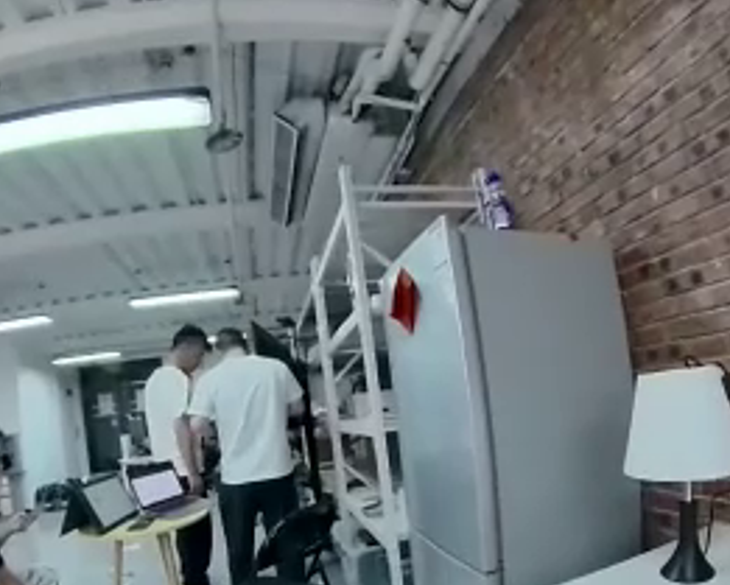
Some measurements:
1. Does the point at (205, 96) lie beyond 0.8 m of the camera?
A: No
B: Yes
B
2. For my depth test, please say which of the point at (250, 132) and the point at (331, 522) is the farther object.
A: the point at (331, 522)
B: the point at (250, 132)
B
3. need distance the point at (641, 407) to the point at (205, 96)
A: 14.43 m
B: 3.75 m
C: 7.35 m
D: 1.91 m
D
